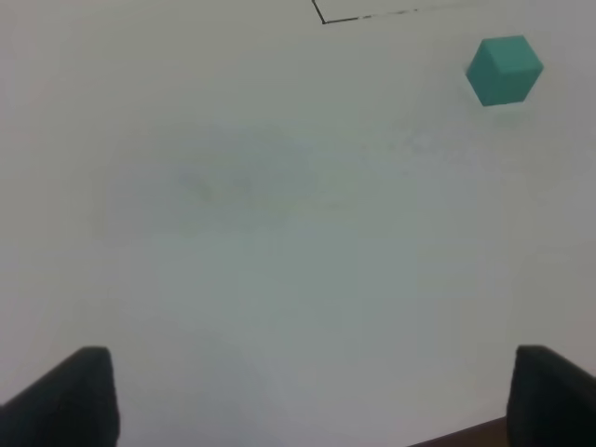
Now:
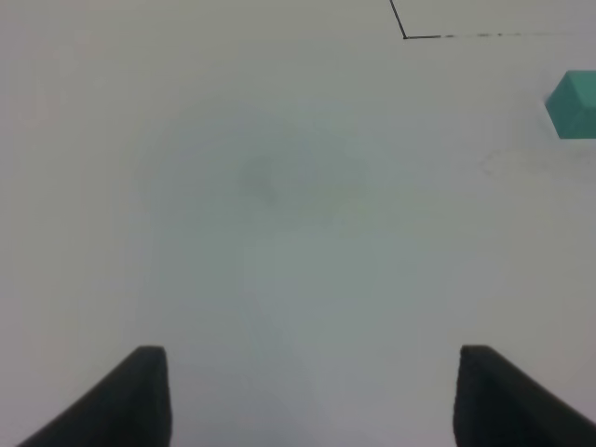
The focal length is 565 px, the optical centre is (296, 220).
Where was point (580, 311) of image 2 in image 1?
[519, 270]
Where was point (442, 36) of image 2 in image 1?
[360, 18]
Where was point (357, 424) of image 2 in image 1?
[318, 410]
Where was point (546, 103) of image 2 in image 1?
[466, 73]
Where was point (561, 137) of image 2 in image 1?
[483, 105]
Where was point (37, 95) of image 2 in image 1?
out of view
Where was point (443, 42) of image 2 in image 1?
[362, 23]
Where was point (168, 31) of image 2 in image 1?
[82, 40]
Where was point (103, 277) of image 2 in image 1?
[43, 300]
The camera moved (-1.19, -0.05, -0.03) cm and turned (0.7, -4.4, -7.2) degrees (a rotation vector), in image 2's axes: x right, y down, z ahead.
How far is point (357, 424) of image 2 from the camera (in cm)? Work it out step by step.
In image 1: (318, 410)
Lens distortion: small
Corrected for the turn = (318, 410) rotated by (-0.7, 4.4, 7.2) degrees = (337, 423)
Parallax in x = 337 - 357 = -20 px
Pixels from centre = 337 - 296 = 41 px
Depth = (focal length × move right - pixels from centre × move ahead) / parallax = (565 × (-1.19) - 41 × (-0.03)) / (-20) = (-672.35 - (-1.23)) / (-20) = -671.12 / (-20) = 33.6 cm
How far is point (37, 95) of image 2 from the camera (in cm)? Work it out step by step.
In image 1: out of view, so can't triangulate
Depth ≈ 45.4 cm
